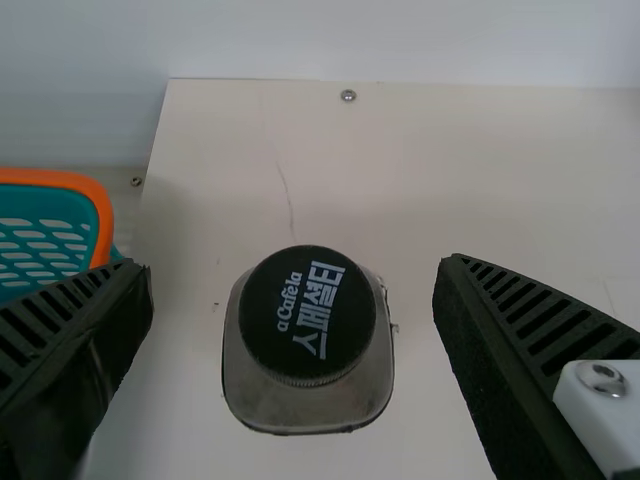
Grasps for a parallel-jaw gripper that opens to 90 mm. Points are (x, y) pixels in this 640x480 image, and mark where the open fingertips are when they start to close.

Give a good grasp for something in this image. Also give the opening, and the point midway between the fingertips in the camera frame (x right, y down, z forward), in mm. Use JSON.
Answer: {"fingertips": [[191, 348], [419, 349]], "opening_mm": 73, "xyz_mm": [-4, 37, 125]}

